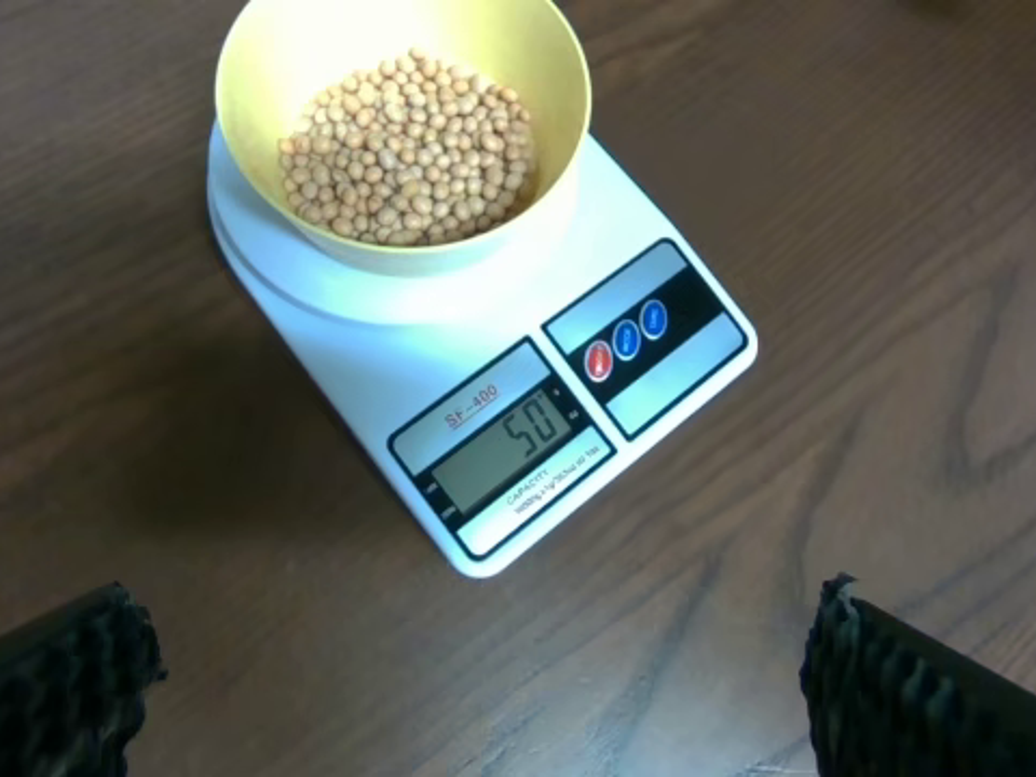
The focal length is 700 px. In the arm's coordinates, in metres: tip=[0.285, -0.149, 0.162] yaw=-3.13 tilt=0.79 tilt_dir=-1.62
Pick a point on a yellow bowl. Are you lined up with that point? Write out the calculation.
Yellow bowl: pixel (301, 42)
Spot straight below the gripper: (452, 632)
Error right in the image ≈ -0.060 m
Error up in the image ≈ 0.197 m
Image right, in the arm's axes = (cos(yaw), sin(yaw)) = (cos(-3.13), sin(-3.13)) = (-1.000, -0.012)
Image up, in the arm's axes = (-sin(yaw), cos(yaw)) = (0.012, -1.000)
Move = error right × image right + error up × image up = -0.060 × (-1.000, -0.012) + 0.197 × (0.012, -1.000) = (0.062, -0.196) m
New position = tip + move = (0.285, -0.149) + (0.062, -0.196) = (0.347, -0.345) m
Distance to move = √(0.062² + (-0.196)²) = 0.206 m
Lined up (within 0.02 m)? 0.206 ≥ 0.02, so no
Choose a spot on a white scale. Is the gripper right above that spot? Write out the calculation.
White scale: pixel (508, 370)
Spot straight below the gripper: (452, 632)
Error right in the image ≈ 0.018 m
Error up in the image ≈ 0.094 m
Image right, in the arm's axes = (cos(yaw), sin(yaw)) = (cos(-3.13), sin(-3.13)) = (-1.000, -0.012)
Image up, in the arm's axes = (-sin(yaw), cos(yaw)) = (0.012, -1.000)
Move = error right × image right + error up × image up = 0.018 × (-1.000, -0.012) + 0.094 × (0.012, -1.000) = (-0.017, -0.094) m
New position = tip + move = (0.285, -0.149) + (-0.017, -0.094) = (0.268, -0.243) m
Distance to move = √((-0.017)² + (-0.094)²) = 0.096 m
Lined up (within 0.02 m)? 0.096 ≥ 0.02, so no
